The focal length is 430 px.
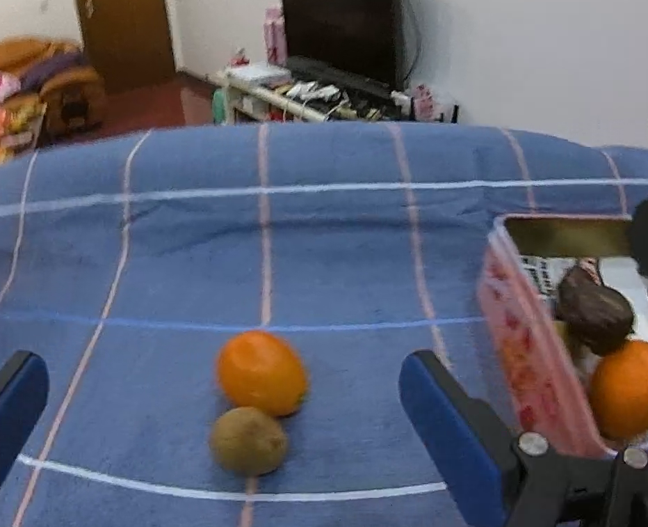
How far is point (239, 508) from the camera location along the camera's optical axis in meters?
0.143

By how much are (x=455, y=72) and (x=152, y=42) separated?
11.252ft

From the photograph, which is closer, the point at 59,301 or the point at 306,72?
the point at 59,301

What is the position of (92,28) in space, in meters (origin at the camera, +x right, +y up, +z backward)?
(-2.085, 2.233, -3.135)

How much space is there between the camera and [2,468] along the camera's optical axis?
63mm

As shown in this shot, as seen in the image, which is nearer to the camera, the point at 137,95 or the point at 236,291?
the point at 236,291

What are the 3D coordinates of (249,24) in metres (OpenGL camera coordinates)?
(-0.429, 1.578, -2.483)

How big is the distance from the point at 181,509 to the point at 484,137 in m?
0.286

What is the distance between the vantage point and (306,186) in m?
0.260

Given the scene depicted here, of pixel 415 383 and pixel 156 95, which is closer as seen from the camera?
pixel 415 383

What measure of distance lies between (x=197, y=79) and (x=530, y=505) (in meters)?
4.229

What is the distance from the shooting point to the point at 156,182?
258mm

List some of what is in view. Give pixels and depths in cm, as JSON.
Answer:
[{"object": "brown kiwi", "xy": [249, 440], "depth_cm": 14.8}]

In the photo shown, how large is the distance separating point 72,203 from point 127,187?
0.044 m

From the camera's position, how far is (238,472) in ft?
0.500

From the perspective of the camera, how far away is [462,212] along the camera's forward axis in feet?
0.858

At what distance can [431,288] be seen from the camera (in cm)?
24.9

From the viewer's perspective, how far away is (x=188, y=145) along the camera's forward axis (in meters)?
0.270
